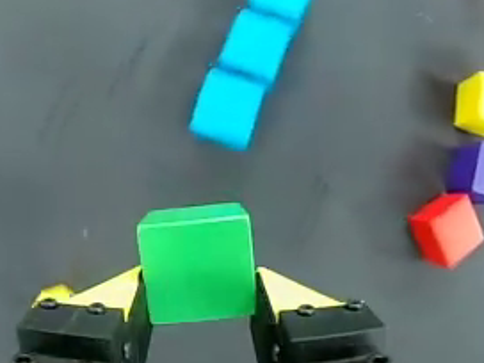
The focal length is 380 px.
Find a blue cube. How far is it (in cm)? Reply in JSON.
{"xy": [228, 104], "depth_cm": 18.8}
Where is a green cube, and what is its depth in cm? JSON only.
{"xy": [196, 248], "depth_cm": 10.0}
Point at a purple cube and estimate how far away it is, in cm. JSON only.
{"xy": [481, 171], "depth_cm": 16.6}
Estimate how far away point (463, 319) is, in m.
0.178
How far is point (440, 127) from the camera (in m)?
0.203
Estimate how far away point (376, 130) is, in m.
0.207
